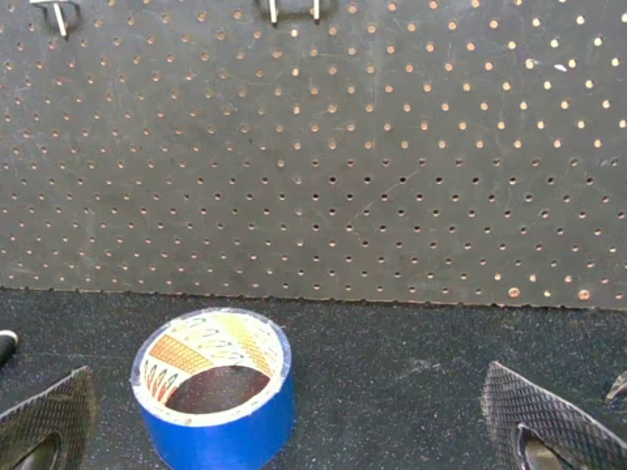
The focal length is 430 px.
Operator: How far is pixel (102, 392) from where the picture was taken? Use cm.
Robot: Roughly 28.5 centimetres.
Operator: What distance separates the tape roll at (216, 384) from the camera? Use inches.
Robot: 11.4 inches from the camera.
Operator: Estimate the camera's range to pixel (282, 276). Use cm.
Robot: That's 36.2 centimetres.
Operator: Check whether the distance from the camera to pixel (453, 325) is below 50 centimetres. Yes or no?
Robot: yes
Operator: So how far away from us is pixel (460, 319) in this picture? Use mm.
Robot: Roughly 342 millimetres from the viewpoint.
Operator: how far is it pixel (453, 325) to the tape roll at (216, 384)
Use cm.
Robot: roughly 18.4 centimetres
